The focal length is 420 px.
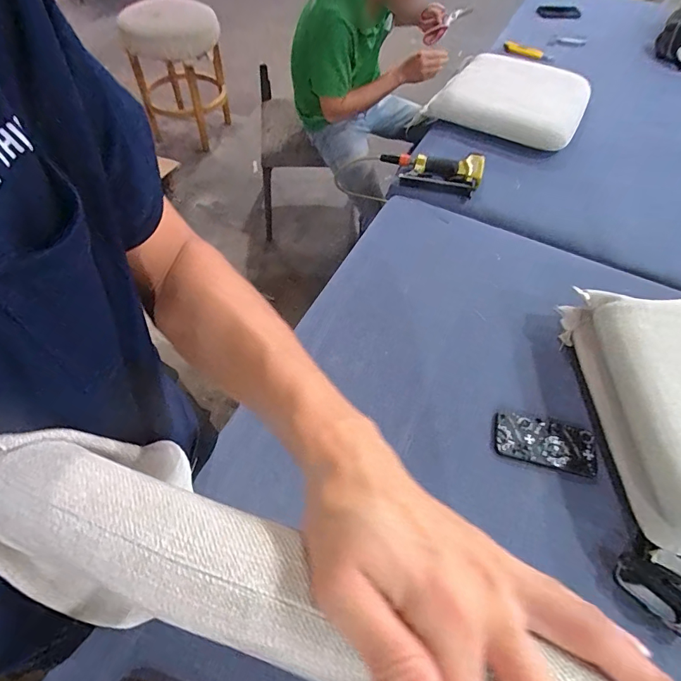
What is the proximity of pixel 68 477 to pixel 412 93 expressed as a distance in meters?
1.909

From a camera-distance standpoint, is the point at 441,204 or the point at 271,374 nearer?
the point at 271,374

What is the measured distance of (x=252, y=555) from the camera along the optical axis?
0.657ft

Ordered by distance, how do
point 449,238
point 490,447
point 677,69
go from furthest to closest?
point 677,69, point 449,238, point 490,447

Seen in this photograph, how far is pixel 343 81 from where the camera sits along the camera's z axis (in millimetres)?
1316

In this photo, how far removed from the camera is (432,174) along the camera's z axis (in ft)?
3.467

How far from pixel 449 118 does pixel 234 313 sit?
111.3cm

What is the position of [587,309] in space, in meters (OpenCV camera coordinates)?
(0.445, -0.055, 0.766)

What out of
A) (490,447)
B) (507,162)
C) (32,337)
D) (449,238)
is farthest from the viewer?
(507,162)

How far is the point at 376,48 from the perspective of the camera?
138.7 cm

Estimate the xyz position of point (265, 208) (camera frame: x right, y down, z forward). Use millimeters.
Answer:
(-357, -628, 2019)

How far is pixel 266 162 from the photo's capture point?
5.901ft

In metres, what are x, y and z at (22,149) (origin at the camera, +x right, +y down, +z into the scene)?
(-0.152, -0.092, 0.203)

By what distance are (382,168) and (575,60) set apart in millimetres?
768

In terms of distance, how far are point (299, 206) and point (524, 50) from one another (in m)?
1.180

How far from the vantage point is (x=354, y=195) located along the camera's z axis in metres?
1.490

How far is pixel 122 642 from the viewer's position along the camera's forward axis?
551mm

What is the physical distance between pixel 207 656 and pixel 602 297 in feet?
2.681

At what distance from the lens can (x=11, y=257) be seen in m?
0.197

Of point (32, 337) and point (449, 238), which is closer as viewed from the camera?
point (32, 337)

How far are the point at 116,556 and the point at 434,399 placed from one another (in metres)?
0.629

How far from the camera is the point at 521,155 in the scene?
3.599 ft

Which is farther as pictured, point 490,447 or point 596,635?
point 490,447
